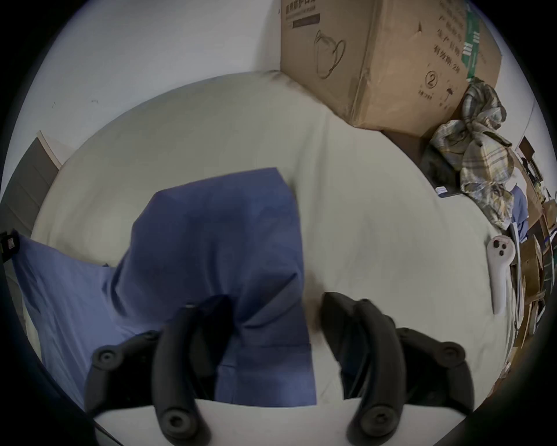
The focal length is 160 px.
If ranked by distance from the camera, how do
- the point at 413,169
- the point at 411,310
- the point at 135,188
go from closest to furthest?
the point at 411,310 < the point at 135,188 < the point at 413,169

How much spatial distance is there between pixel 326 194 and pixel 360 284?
76 mm

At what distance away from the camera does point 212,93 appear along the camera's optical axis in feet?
0.929

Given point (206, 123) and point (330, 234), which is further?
point (206, 123)

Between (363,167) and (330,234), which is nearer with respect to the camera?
(330,234)

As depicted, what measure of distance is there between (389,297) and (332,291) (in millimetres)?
45

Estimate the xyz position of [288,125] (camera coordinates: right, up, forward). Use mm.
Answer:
(13, 131, 196)

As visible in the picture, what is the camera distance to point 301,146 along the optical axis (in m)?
0.171

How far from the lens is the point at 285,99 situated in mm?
255

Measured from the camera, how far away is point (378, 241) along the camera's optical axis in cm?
11.5

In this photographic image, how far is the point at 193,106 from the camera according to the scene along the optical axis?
24.6cm

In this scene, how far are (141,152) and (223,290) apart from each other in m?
0.230

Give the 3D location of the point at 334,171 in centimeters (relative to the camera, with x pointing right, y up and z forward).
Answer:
(5.5, 5.1, 15.1)

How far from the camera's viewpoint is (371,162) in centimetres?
16.5

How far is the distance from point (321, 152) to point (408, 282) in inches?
6.00

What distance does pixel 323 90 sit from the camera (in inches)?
9.15

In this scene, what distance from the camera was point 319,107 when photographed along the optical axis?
242 mm

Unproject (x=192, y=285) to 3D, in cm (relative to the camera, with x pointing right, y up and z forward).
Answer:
(-6.6, -4.8, 11.0)

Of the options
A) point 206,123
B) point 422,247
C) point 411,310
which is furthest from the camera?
point 206,123

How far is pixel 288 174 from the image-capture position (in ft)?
0.477

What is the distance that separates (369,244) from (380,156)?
0.134 m

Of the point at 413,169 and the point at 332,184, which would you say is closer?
the point at 332,184

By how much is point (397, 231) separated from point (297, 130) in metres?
0.165
